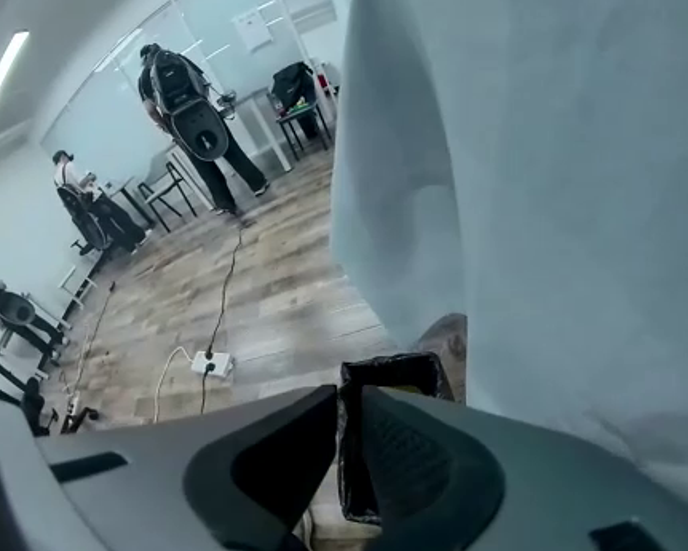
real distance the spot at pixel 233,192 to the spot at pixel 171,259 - 0.9m.
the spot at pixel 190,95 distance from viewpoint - 1.3m.
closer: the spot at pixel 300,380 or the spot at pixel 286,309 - The spot at pixel 300,380.
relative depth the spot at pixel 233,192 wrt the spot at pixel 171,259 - 0.5m.
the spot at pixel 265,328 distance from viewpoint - 1.0m.
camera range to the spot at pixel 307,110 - 1.8m.
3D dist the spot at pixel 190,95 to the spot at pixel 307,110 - 0.9m.
